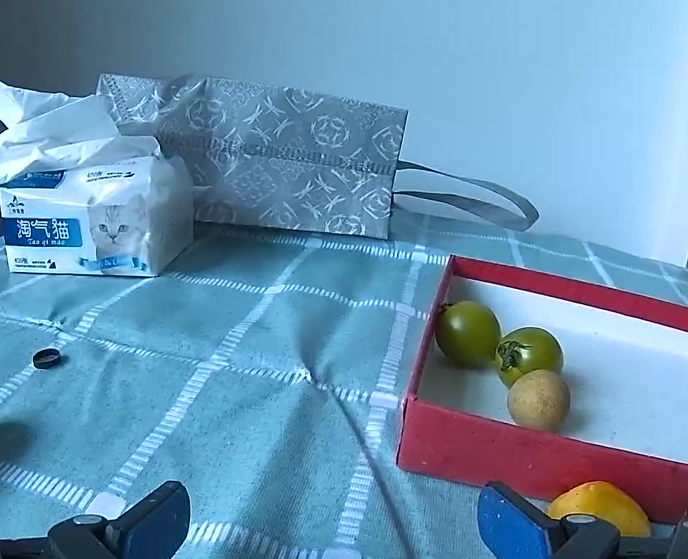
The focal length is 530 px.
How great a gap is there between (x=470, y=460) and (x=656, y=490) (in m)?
0.07

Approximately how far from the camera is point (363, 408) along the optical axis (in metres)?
0.24

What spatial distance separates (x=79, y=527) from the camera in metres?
0.08

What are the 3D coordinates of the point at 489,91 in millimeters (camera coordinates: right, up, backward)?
(194, 261, -679)

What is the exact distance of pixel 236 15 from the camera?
702 millimetres

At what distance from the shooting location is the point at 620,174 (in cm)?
67.6

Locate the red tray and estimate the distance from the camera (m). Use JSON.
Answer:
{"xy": [555, 455], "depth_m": 0.178}

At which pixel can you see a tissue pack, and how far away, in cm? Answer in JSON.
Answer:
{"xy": [91, 222], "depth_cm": 33.8}

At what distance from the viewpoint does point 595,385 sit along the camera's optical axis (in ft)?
0.89

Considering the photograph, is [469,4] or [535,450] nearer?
[535,450]

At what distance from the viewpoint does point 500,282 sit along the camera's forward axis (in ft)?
1.16

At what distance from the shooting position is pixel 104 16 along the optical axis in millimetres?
722

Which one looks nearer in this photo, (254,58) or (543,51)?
(543,51)

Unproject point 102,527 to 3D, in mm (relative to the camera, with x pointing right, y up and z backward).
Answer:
(-48, -47, -89)

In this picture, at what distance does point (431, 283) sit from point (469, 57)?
429mm

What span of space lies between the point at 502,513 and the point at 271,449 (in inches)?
4.45

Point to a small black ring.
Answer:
[46, 358]

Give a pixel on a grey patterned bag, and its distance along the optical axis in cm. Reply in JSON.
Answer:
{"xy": [291, 156], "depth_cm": 46.2}

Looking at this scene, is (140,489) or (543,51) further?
(543,51)

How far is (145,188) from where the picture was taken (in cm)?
33.6

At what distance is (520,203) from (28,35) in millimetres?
830
